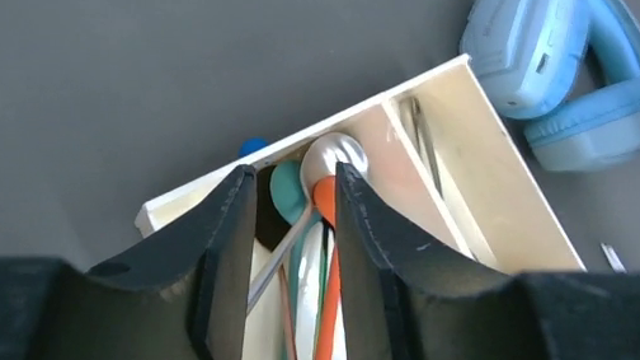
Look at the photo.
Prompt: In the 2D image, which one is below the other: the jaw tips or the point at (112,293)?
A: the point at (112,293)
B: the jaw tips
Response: A

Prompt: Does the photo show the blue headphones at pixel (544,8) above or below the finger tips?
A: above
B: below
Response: A

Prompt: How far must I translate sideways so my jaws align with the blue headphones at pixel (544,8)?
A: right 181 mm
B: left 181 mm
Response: A

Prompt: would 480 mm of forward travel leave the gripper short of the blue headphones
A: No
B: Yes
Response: A

